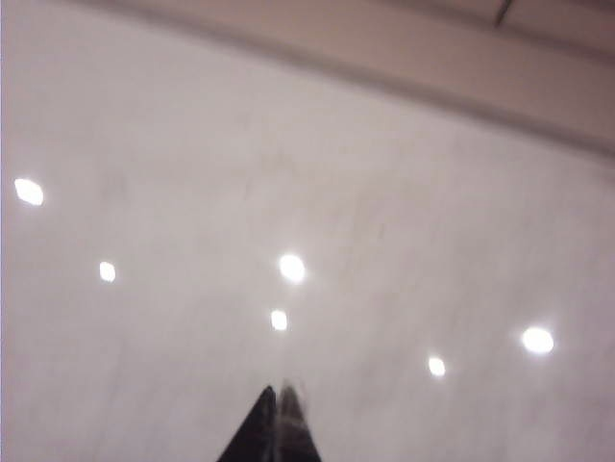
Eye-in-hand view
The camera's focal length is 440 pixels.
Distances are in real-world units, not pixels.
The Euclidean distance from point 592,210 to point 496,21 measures 25 cm.
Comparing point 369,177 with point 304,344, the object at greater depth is point 369,177.
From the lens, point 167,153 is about 42 cm away.
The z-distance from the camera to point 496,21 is 53 cm.
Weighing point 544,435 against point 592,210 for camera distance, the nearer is point 544,435.
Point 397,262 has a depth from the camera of 40 cm.
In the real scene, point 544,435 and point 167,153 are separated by 41 cm, point to point.
